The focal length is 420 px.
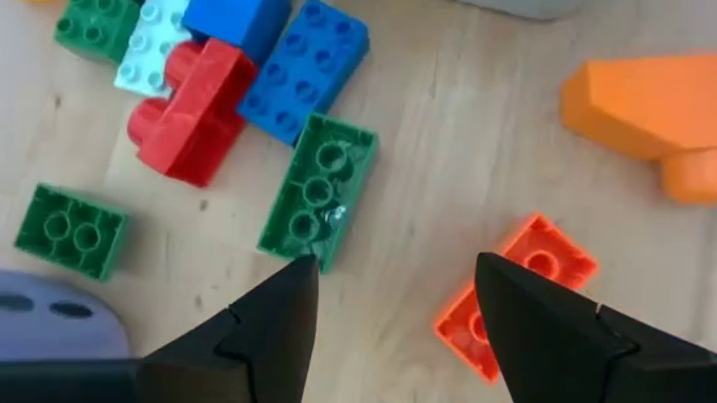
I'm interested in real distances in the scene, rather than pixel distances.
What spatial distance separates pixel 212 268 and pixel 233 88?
3.32 inches

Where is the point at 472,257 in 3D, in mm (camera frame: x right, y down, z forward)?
(51, 25, 190)

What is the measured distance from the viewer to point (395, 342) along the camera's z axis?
0.622 feet

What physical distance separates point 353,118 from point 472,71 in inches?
2.37

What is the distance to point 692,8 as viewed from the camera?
0.627ft

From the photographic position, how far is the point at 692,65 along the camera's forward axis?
159mm

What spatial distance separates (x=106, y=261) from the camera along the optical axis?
18.6cm

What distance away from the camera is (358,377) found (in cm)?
18.9

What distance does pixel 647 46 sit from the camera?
0.628 feet

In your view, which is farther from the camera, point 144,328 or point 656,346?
point 144,328

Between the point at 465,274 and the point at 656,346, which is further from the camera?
the point at 465,274

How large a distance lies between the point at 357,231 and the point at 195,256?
0.079m

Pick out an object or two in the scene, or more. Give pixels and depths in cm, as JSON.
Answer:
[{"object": "square green brick", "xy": [71, 230], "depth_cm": 18.8}, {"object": "long green brick", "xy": [320, 189], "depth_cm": 17.9}, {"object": "red brick", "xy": [195, 108], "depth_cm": 17.6}, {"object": "purple die", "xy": [12, 309], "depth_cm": 16.2}, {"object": "flat orange brick", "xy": [563, 258], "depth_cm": 16.6}]

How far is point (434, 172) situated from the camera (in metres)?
0.195

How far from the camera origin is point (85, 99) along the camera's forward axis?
0.707 ft

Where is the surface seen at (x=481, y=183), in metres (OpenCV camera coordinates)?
(0.056, -0.008, 0.193)

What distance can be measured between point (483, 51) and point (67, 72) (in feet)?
0.701

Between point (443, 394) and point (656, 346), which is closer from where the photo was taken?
point (656, 346)
